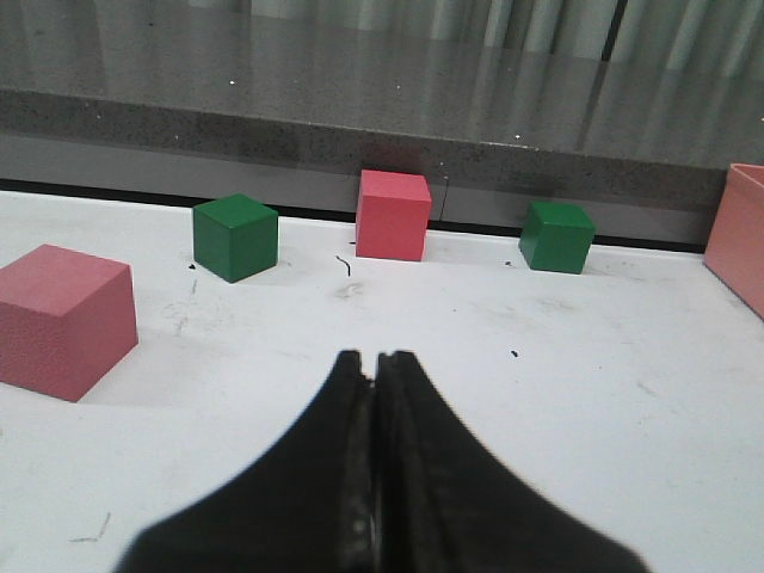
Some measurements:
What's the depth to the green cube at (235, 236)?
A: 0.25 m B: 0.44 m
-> B
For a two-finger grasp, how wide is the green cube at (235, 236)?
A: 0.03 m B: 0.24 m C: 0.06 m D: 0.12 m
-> C
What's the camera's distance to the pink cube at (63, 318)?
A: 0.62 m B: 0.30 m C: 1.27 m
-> B
